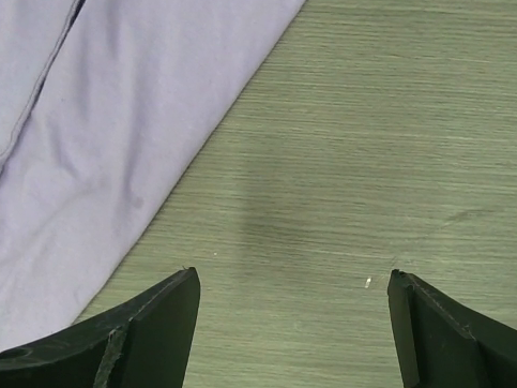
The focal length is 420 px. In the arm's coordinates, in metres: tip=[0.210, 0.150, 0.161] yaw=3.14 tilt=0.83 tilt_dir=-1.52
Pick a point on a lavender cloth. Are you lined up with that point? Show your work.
Lavender cloth: pixel (158, 55)
Where the gripper would land if it went straight down: (309, 249)
Offset right in the image ≈ -0.102 m
Offset up in the image ≈ 0.132 m
Image right, in the arm's axes = (cos(yaw), sin(yaw)) = (cos(3.14), sin(3.14)) = (-1.000, 0.002)
Image up, in the arm's axes = (-sin(yaw), cos(yaw)) = (-0.002, -1.000)
Move = offset right × image right + offset up × image up = -0.102 × (-1.000, 0.002) + 0.132 × (-0.002, -1.000) = (0.102, -0.132) m
Target = tip + move = (0.210, 0.150) + (0.102, -0.132) = (0.312, 0.018) m
Length of the move = √(0.102² + (-0.132)²) = 0.167 m
Lined up (within 0.02 m)? 0.167 ≥ 0.02, so no
